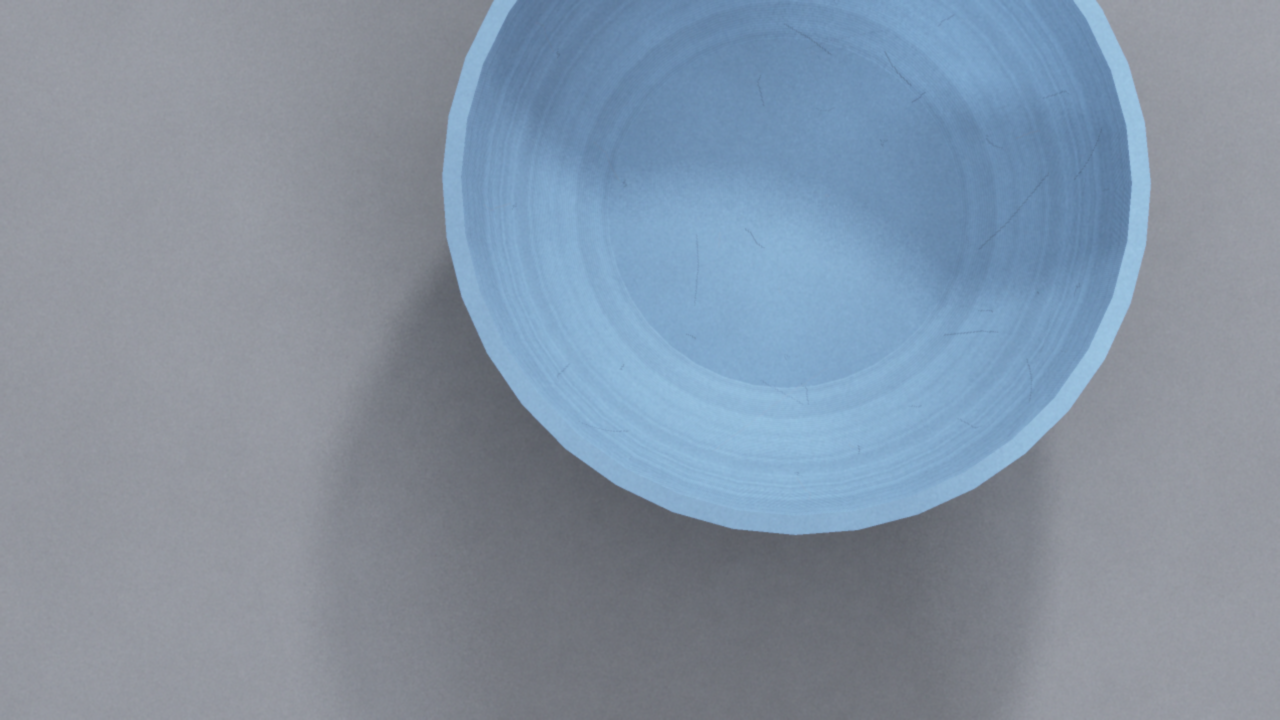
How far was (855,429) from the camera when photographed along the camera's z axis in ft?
1.51

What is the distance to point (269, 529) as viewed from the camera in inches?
18.49

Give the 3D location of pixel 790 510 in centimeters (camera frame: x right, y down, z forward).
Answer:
(2.4, 2.4, 43.9)

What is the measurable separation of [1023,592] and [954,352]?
0.04m

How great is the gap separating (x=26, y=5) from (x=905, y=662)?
190 millimetres

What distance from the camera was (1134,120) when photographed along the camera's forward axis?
440mm

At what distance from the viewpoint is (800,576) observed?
469mm

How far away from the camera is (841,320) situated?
0.47 m

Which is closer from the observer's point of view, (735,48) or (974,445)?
(974,445)

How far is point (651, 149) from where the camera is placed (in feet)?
1.55

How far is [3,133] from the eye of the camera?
47.6 cm

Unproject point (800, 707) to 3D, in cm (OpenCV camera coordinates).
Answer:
(2.7, 5.9, 46.7)

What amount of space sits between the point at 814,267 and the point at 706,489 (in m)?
0.05

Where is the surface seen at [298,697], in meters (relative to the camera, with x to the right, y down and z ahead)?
(-0.058, 0.057, 0.467)

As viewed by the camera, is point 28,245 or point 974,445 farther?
point 28,245

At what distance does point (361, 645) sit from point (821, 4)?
0.14 m

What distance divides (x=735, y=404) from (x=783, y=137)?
0.155 ft

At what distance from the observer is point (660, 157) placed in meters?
0.47

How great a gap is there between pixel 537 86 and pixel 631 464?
67 mm

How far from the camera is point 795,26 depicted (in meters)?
0.47
